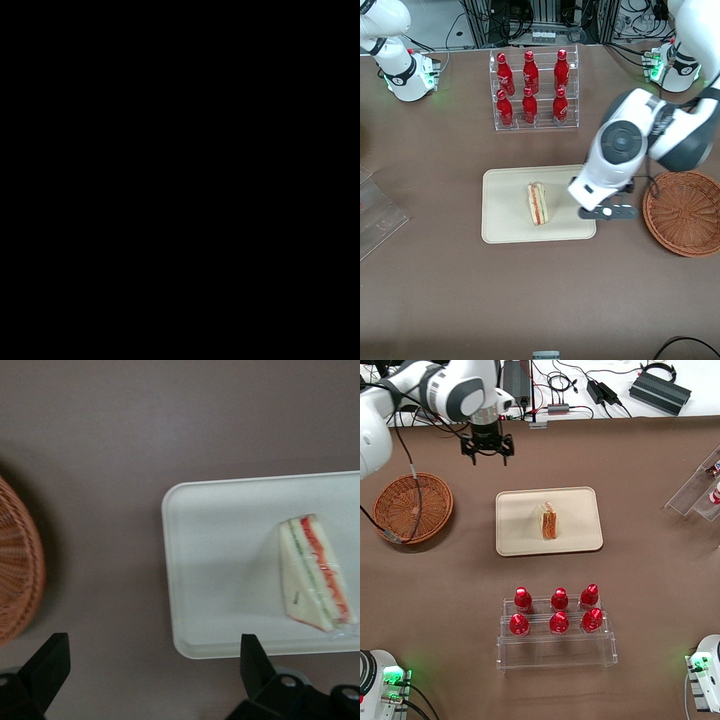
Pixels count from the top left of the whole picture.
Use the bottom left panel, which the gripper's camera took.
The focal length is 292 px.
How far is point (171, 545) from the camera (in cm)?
40.4
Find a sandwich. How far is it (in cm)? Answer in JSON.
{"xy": [316, 573], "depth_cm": 34.2}
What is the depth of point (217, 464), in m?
0.375
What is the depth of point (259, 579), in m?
0.416
